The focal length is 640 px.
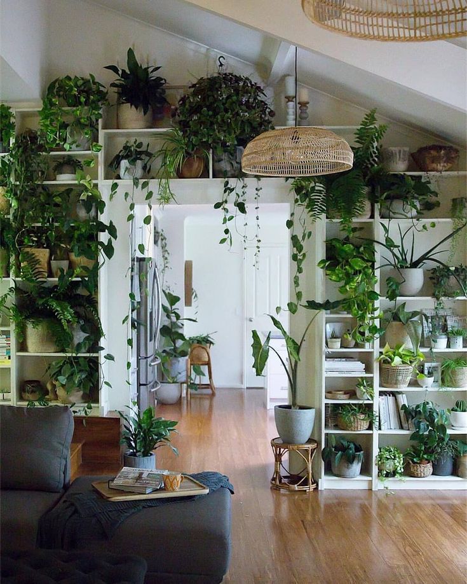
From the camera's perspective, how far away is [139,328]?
530 cm

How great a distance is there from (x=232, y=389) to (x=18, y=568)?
6.92 metres

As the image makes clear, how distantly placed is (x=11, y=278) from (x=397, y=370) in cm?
291

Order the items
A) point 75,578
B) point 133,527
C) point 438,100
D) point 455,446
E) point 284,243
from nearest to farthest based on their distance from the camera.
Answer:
point 75,578
point 133,527
point 438,100
point 455,446
point 284,243

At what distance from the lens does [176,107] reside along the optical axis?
4.78 metres

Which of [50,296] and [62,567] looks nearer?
[62,567]

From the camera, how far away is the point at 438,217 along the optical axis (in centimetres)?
491

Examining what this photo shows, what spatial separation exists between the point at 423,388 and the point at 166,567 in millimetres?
2597

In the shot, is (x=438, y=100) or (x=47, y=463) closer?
(x=47, y=463)

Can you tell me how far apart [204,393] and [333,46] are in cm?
578

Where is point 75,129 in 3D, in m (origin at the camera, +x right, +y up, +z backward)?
(-1.19, 1.22, -4.83)

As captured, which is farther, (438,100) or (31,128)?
(31,128)

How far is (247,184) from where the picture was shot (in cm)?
487

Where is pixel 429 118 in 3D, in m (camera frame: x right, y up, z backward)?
(1.37, 1.22, -4.50)

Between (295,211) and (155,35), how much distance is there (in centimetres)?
171

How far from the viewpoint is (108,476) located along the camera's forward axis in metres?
3.62

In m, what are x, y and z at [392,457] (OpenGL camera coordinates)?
(1.15, -1.20, -4.66)

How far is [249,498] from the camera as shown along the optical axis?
4.44 m

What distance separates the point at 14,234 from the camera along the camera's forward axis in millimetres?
4734

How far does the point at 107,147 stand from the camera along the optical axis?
495 cm

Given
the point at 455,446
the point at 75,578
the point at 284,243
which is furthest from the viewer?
the point at 284,243

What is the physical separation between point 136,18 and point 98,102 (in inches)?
29.0

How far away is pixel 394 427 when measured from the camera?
4.77 m
